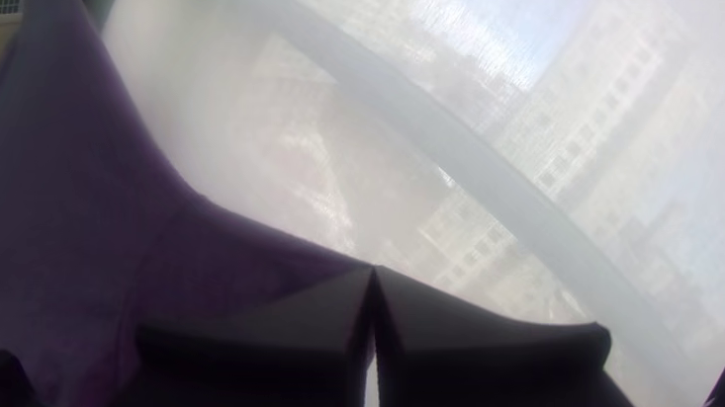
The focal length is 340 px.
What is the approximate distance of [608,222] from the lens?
0.330 meters

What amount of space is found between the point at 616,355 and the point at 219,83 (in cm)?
80.6

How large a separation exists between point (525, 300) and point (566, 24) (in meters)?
0.353

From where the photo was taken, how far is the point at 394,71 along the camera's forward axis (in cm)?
43.4

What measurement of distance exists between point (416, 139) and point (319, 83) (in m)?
0.177

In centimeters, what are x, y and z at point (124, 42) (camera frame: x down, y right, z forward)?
(-44.0, -68.2, 70.5)

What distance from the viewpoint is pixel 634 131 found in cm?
29.0

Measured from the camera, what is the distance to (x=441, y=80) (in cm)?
40.6

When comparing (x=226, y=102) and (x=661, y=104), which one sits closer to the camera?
(x=661, y=104)

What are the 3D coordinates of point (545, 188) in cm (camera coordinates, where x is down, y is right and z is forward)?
(-1.6, 21.9, 36.7)

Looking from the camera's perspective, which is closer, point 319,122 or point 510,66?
point 510,66

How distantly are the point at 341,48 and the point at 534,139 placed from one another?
0.978 ft

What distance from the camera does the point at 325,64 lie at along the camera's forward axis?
1.577 feet

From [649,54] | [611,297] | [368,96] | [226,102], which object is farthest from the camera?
[226,102]

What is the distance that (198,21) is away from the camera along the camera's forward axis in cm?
57.3

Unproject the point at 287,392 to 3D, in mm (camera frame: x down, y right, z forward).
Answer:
(25, -10, 39)

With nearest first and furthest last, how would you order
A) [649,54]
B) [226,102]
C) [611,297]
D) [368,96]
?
[649,54], [611,297], [368,96], [226,102]

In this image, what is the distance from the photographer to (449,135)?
0.417m

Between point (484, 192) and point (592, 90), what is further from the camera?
point (484, 192)

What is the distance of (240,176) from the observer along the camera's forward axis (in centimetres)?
59.3

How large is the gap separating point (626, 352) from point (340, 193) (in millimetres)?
488

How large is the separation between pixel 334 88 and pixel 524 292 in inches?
15.50

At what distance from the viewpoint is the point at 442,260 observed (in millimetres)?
451
